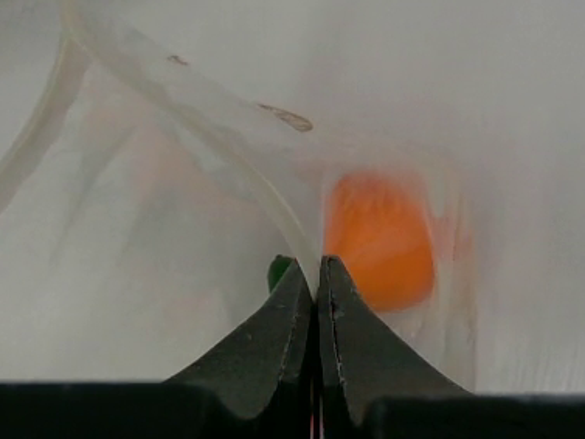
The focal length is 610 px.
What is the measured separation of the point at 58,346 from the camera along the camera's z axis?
15.09 inches

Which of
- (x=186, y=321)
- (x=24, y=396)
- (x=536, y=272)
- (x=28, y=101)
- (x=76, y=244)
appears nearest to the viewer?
(x=24, y=396)

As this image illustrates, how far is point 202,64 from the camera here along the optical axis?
0.418 m

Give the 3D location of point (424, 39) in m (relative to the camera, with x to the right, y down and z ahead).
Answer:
(0.087, -0.119, 0.391)

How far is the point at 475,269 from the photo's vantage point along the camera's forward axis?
1.144 ft

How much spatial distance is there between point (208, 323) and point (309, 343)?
0.280 metres

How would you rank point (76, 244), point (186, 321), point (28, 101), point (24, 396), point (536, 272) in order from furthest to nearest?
point (28, 101), point (76, 244), point (186, 321), point (536, 272), point (24, 396)

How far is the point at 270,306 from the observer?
0.368ft

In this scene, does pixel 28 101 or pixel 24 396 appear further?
pixel 28 101

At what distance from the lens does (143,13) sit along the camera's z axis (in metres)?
0.438

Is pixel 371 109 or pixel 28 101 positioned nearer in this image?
pixel 371 109

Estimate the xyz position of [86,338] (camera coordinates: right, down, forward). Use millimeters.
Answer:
(-125, 72, 381)

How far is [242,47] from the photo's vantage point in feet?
1.363

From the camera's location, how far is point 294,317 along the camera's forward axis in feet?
0.347

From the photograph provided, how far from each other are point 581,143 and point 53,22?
37.8 cm

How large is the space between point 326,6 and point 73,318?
261mm

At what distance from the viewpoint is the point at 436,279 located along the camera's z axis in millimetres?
348

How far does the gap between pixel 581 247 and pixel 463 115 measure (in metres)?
0.106

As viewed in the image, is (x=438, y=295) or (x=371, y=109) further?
(x=371, y=109)

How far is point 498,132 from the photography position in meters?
0.366

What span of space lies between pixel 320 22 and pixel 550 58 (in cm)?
15.3

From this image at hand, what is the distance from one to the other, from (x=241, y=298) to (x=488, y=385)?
149mm

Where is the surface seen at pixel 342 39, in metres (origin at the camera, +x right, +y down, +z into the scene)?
(0.034, -0.122, 0.403)
